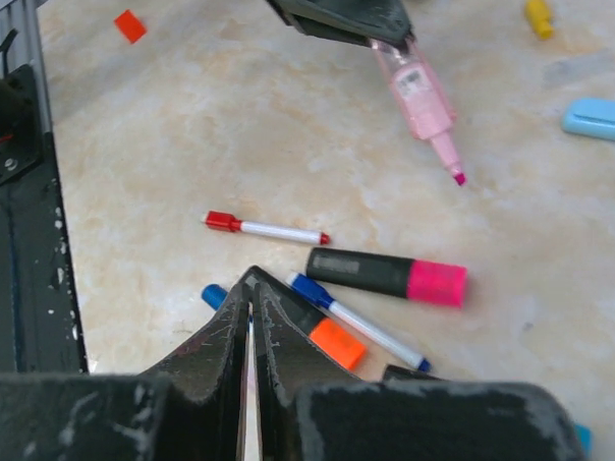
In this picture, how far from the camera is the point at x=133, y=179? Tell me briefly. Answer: Roughly 424 millimeters.
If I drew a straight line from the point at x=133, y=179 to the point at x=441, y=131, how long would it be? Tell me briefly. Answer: Best guess: 301 millimeters.
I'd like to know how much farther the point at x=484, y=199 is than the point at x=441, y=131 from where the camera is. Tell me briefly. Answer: 66 millimeters, approximately.
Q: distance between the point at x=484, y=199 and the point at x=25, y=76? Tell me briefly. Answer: Just about 580 millimeters.
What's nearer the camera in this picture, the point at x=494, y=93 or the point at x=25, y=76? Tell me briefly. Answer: the point at x=494, y=93
